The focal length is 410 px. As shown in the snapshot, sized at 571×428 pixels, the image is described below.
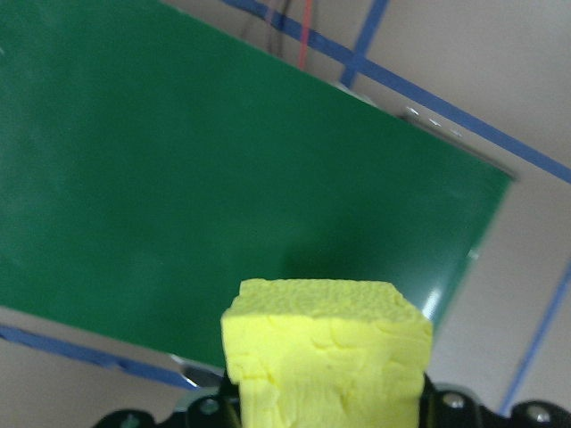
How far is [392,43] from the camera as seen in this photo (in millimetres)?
274

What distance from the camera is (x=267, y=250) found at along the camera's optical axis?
19.4 cm

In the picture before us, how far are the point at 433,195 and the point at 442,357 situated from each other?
0.17 m

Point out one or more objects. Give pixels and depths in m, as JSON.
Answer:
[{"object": "block", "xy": [326, 357], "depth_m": 0.120}]

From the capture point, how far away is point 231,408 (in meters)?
0.12

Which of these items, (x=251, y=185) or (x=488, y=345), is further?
(x=488, y=345)

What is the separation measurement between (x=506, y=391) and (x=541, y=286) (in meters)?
0.09

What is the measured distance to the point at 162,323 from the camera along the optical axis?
190 mm

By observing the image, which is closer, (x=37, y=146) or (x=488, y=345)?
(x=37, y=146)

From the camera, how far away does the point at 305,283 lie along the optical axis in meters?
0.14

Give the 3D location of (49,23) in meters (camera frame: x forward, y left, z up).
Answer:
(0.168, 0.098, 0.078)

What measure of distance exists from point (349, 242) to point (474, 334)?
0.608 ft

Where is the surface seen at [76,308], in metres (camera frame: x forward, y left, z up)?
(0.183, 0.094, -0.042)

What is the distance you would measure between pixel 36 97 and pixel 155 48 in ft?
0.18

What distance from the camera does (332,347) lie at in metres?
0.12

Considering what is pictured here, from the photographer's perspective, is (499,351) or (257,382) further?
(499,351)

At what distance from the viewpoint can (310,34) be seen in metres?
0.26

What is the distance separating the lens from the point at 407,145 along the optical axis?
0.648ft
